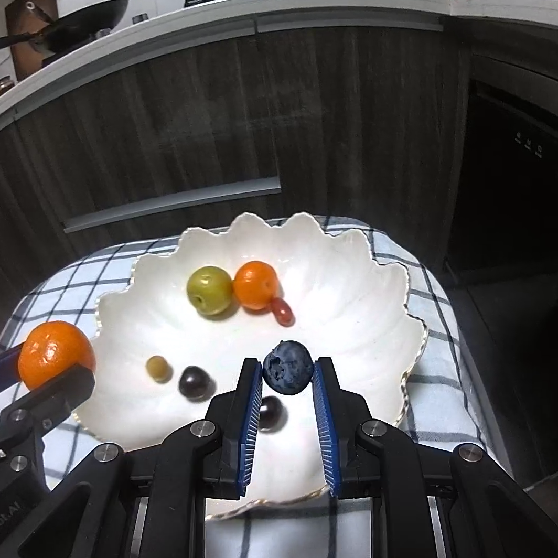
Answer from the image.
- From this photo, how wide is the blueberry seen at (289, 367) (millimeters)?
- 19 millimeters
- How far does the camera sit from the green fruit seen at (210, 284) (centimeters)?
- 29.8 centimeters
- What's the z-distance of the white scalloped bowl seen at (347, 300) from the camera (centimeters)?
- 29.1 centimeters
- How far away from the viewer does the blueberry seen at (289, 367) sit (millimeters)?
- 112 millimeters
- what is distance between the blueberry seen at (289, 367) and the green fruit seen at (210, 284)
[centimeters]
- 20.1 centimeters
